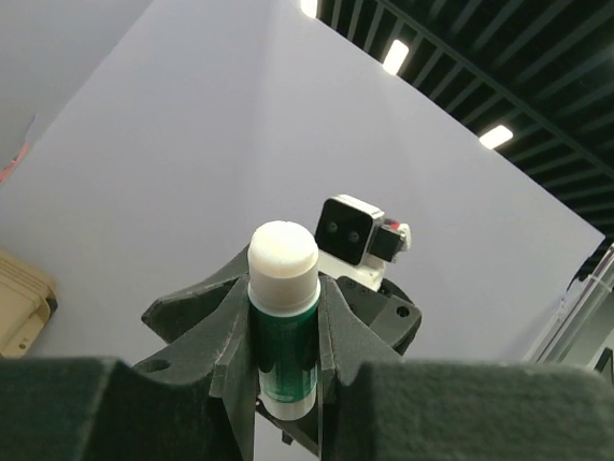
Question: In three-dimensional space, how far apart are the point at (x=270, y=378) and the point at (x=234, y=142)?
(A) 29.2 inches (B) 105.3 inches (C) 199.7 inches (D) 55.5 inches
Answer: A

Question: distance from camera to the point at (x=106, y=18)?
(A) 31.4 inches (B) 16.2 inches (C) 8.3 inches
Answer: A

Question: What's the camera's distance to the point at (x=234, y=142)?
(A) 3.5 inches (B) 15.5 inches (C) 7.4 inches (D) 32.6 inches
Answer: D

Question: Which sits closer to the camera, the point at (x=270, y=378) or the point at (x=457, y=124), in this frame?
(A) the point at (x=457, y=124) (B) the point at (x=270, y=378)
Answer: B

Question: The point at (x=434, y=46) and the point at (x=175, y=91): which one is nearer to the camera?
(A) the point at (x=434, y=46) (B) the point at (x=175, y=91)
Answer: B

